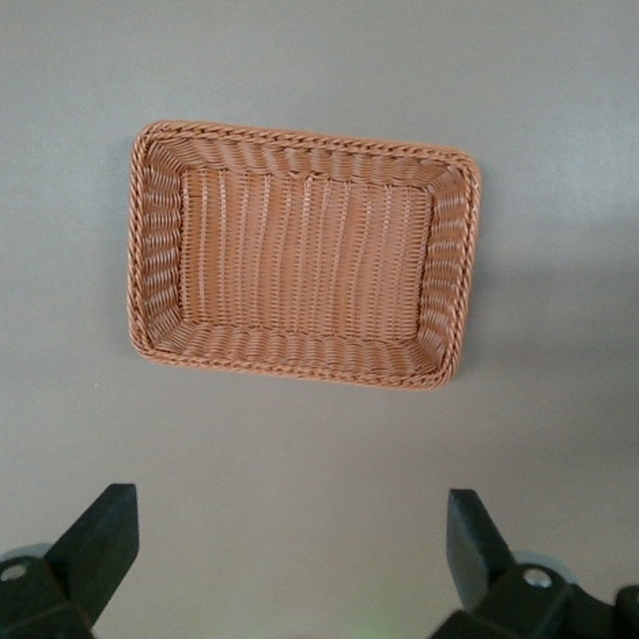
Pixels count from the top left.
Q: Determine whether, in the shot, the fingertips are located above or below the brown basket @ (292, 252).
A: below
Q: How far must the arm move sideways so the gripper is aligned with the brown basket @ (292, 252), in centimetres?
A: 2.8 cm left
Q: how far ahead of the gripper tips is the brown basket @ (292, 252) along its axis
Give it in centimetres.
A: 43.2 cm
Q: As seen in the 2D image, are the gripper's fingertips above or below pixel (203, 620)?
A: above
